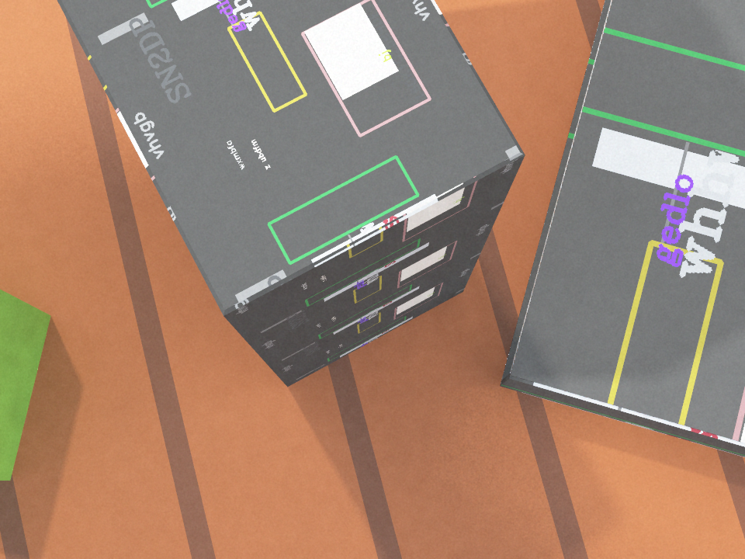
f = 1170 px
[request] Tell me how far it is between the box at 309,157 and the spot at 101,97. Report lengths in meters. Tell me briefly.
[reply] Roughly 0.197 meters.
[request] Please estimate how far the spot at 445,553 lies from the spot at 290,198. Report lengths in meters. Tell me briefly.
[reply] 0.187 meters
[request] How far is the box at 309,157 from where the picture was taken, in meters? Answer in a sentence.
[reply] It's 0.227 meters away.
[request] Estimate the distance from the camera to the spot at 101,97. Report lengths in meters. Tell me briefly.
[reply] Around 0.403 meters.
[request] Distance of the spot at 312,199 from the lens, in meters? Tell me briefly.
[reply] Looks like 0.226 meters.
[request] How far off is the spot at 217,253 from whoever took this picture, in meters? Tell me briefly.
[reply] Depth: 0.224 meters.
